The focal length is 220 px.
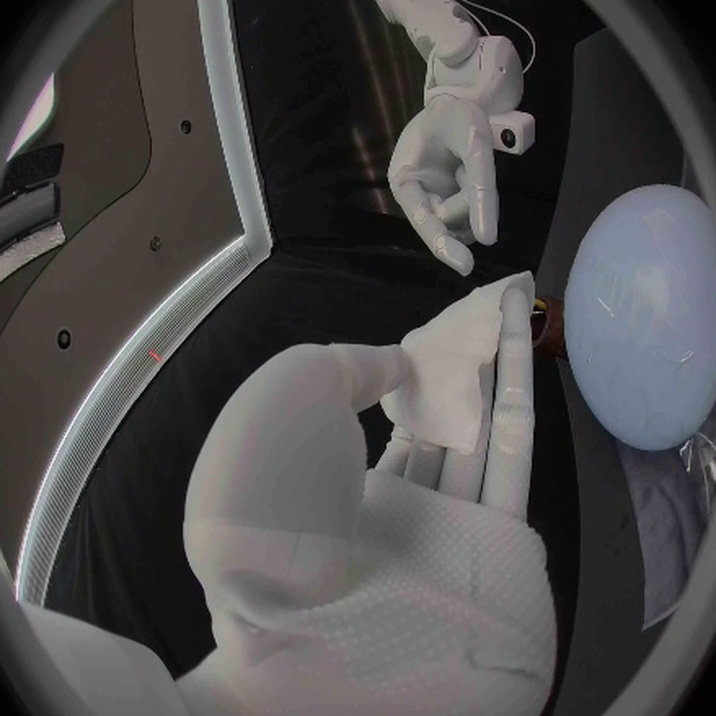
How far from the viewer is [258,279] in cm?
128.4

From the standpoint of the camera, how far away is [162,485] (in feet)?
1.90

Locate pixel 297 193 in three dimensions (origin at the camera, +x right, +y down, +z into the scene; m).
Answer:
(-0.375, -0.838, 1.224)

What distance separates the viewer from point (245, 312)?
110.2cm

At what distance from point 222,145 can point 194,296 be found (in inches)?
29.85

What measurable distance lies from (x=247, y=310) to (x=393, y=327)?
78.7 centimetres

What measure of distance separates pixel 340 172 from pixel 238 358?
0.94m

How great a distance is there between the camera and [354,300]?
1.03 m

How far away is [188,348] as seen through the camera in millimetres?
998

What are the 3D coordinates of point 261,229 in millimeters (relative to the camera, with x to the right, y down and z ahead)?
(-668, -731, 1366)

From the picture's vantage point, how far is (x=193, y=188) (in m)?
0.89

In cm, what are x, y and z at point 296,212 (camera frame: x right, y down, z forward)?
(-40.0, -76.5, 129.8)

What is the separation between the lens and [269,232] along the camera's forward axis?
142.4 cm

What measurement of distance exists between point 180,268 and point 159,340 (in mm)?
333

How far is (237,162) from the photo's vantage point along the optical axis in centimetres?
106.4

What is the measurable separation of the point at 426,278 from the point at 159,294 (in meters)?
1.40

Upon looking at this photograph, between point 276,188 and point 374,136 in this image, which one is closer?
point 374,136

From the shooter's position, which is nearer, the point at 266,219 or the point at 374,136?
the point at 374,136

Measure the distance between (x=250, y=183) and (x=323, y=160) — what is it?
0.53 meters

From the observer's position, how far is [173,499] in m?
0.56
